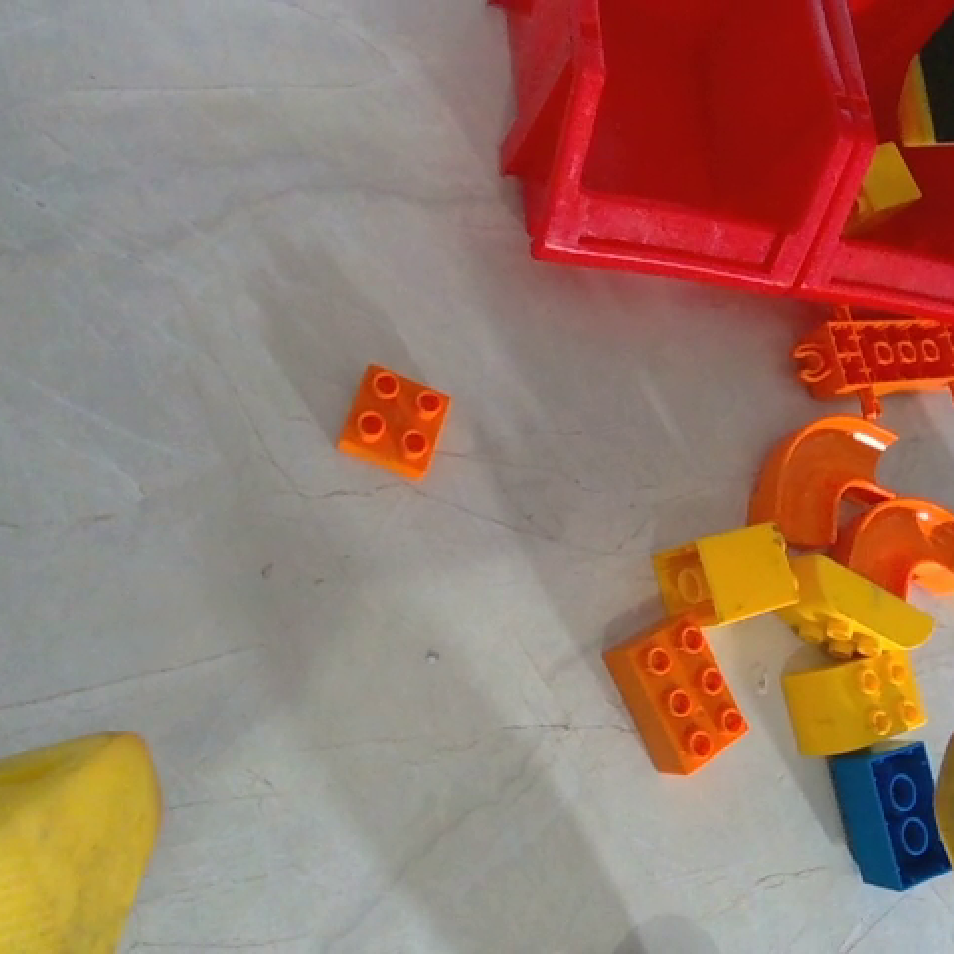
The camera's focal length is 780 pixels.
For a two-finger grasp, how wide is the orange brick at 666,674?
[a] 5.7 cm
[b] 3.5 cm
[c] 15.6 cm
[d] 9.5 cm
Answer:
b
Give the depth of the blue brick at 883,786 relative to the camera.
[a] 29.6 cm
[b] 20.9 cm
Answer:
a
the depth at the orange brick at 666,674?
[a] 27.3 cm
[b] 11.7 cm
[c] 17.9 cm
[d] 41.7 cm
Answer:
a
